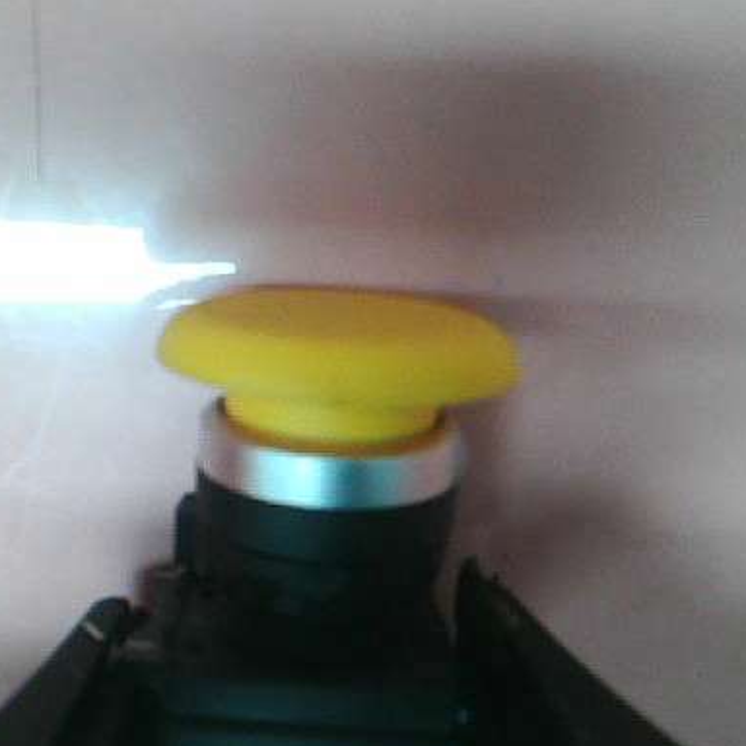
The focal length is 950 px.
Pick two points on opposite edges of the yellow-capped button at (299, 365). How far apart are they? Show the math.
True span ≈ 3.9 cm
Edge pixels: (159, 358), (516, 378)
Span in the image = √((516 − 159)² + (378 − 358)²) = 358 px
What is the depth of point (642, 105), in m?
0.12
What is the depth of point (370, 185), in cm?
12.1
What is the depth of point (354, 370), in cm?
9.2
